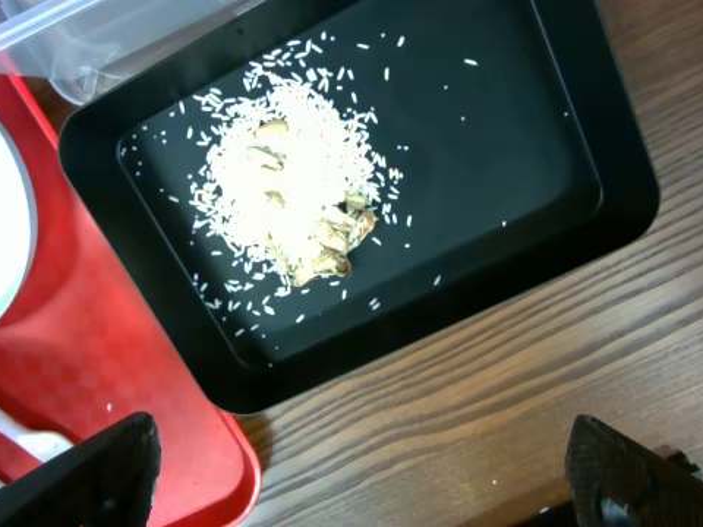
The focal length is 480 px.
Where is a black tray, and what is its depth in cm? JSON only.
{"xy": [530, 192], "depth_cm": 27.7}
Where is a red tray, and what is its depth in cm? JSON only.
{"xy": [75, 363], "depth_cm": 30.6}
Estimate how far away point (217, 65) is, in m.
0.253
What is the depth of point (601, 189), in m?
0.276
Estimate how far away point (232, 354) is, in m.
0.301
